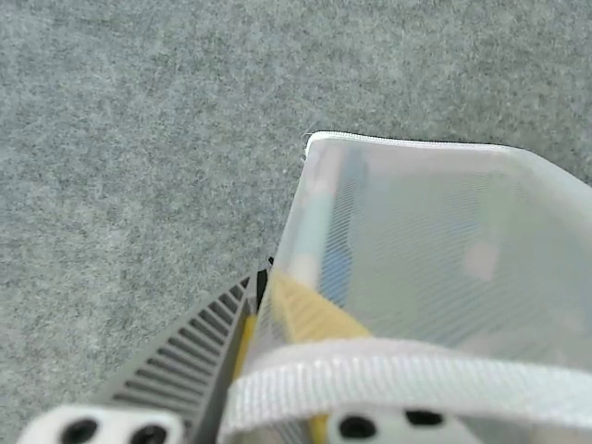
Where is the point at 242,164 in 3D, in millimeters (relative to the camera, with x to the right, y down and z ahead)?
(-25, -31, 248)

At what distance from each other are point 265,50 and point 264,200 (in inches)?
3.44

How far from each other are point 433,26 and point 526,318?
179 millimetres

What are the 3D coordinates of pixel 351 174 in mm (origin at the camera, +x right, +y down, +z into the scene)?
(31, -20, 196)

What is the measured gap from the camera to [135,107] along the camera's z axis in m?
0.239

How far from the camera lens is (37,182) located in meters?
0.237

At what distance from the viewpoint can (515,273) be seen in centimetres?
18.2

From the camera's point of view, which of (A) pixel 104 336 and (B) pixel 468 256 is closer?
(B) pixel 468 256

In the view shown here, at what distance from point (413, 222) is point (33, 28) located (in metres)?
0.226

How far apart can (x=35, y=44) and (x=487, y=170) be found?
9.83 inches

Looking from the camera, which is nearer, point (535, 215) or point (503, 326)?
point (503, 326)

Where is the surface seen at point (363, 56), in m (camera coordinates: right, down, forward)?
(0.048, -0.096, 0.252)

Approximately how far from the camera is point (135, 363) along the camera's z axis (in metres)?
0.065

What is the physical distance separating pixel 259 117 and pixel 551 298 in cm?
17.3

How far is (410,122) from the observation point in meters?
0.259

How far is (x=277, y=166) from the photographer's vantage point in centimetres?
25.1

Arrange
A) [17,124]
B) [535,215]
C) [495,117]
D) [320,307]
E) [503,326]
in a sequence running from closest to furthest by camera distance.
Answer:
[320,307], [503,326], [535,215], [17,124], [495,117]

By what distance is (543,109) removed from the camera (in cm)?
27.0

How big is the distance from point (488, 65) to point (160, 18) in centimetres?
20.0

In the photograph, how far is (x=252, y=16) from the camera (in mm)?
242

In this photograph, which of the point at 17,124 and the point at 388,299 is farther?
the point at 17,124

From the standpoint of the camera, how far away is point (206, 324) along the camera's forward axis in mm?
75

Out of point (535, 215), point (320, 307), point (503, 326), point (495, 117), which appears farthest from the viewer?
point (495, 117)
